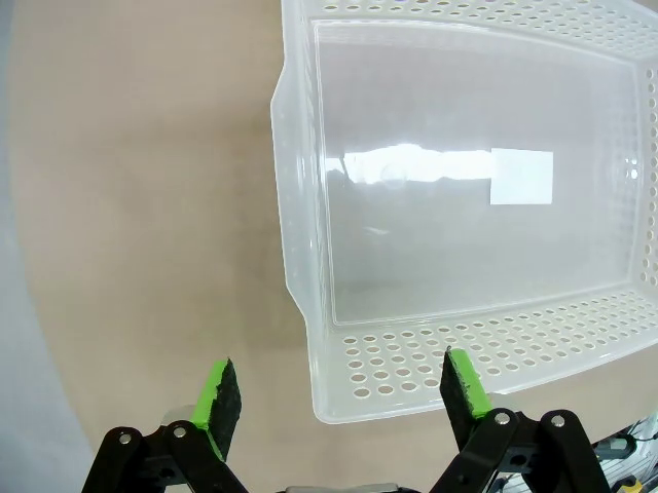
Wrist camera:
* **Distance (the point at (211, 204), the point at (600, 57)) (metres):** 0.338
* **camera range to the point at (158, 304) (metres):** 0.219
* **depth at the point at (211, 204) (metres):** 0.211
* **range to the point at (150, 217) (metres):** 0.206
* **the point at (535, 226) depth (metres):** 0.250
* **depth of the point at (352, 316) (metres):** 0.242
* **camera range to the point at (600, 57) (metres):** 0.223
